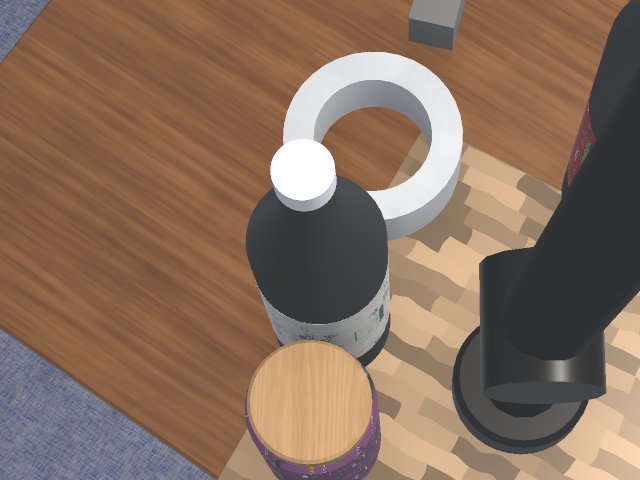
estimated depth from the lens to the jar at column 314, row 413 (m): 0.840
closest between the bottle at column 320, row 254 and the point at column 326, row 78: bottle at column 320, row 254
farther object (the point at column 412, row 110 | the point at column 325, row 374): point at column 412, row 110
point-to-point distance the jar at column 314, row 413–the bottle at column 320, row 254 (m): 0.115
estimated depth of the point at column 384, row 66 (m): 0.987
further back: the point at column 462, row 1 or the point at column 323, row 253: point at column 462, row 1
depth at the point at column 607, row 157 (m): 0.534
